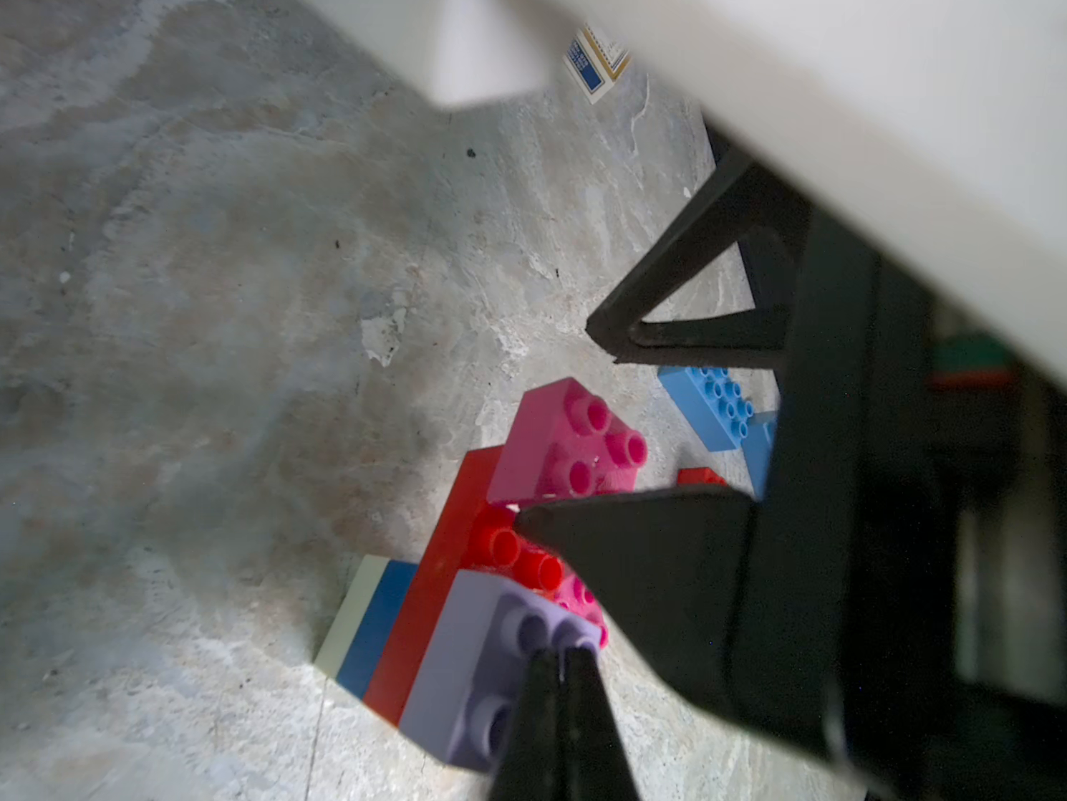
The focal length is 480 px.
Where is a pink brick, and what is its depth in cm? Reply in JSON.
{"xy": [573, 452], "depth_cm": 11.5}
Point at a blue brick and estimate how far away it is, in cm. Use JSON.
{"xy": [707, 395], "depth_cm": 26.9}
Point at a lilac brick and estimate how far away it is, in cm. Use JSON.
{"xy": [497, 622], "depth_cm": 9.6}
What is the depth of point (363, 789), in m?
0.144
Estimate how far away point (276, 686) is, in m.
0.134
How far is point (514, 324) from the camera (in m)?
0.208
